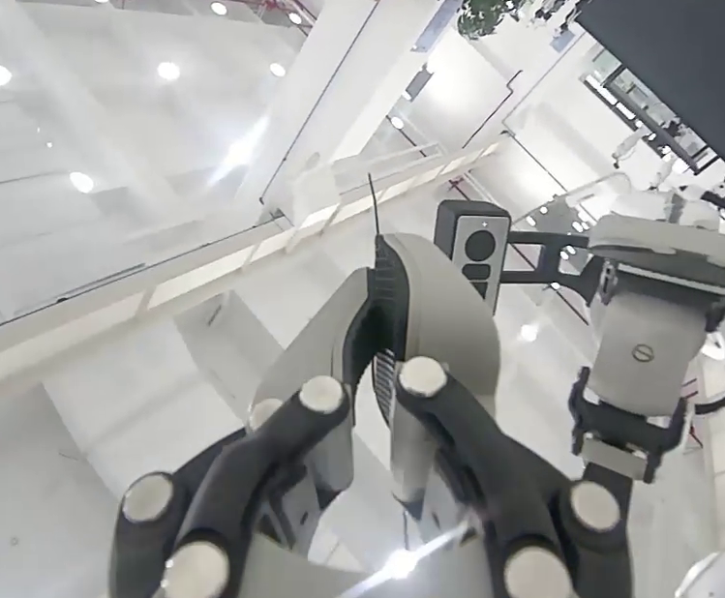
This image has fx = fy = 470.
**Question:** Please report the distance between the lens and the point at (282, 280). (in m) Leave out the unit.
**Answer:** 4.38

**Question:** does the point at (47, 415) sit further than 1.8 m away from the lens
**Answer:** yes

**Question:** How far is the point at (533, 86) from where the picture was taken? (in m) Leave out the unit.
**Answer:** 5.43

